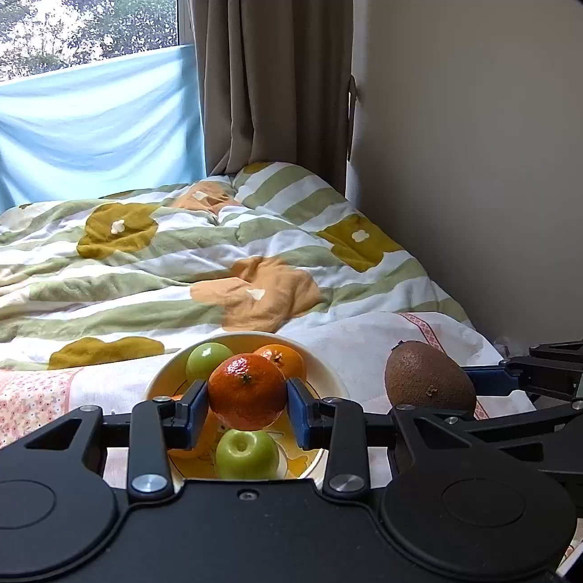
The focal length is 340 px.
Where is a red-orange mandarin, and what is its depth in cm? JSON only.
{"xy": [246, 390], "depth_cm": 13.5}
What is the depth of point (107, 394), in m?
0.34
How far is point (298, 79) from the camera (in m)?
1.07
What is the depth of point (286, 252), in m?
0.82
